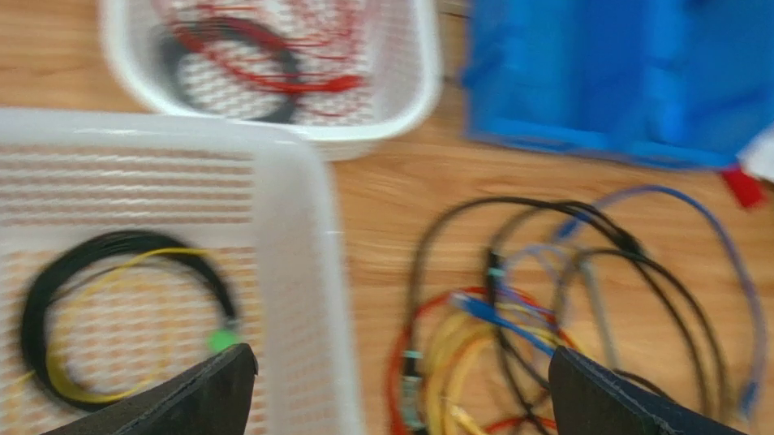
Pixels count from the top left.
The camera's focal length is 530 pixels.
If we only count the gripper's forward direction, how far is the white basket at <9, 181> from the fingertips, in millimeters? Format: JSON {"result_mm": 184}
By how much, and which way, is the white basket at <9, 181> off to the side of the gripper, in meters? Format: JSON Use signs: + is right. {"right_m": -0.251}
